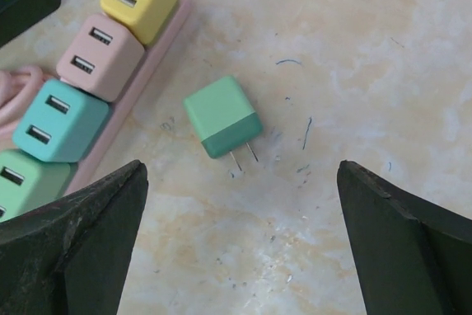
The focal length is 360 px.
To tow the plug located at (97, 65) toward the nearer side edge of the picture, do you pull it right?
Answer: no
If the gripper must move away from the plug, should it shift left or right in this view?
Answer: right
